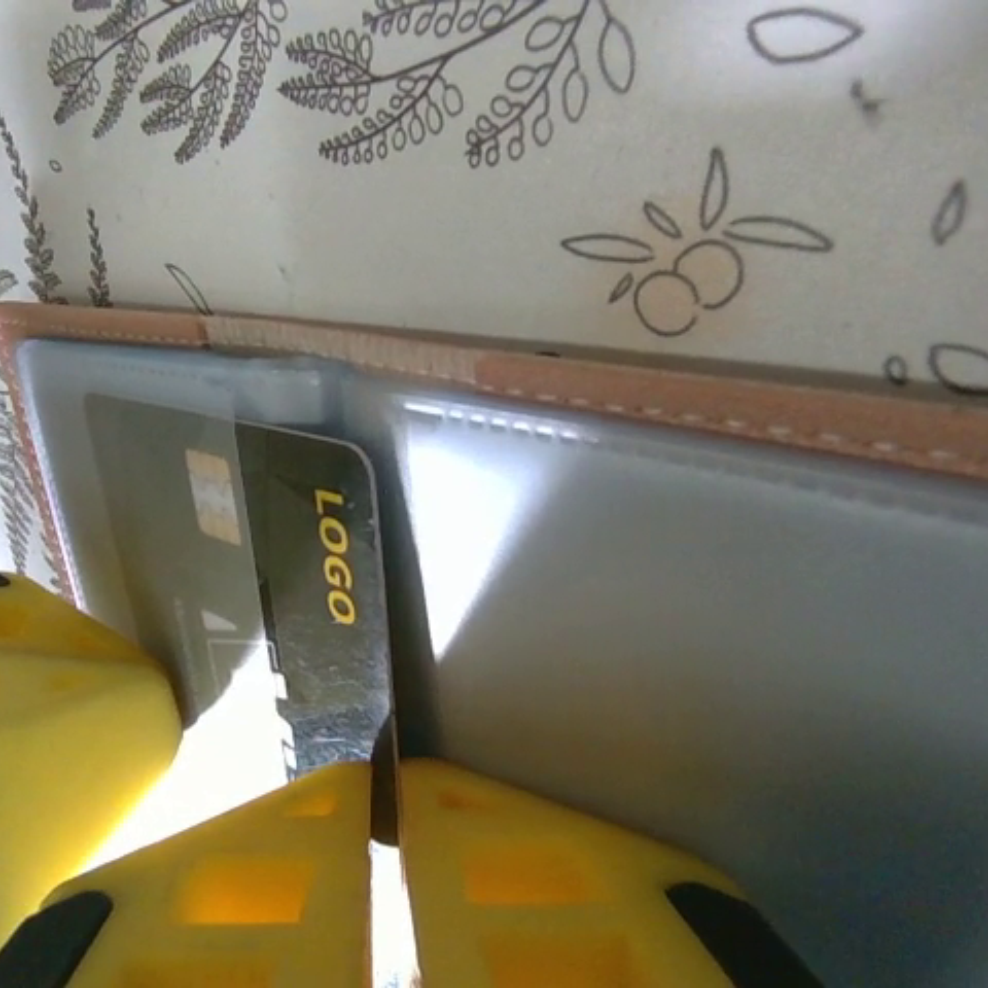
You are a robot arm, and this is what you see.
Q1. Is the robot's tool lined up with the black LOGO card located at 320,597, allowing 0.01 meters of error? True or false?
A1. false

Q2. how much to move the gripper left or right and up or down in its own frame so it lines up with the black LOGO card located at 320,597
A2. Shift 0.008 meters to the left and 0.021 meters up.

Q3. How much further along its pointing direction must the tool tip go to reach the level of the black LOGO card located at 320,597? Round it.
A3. Around 1 centimeter forward.

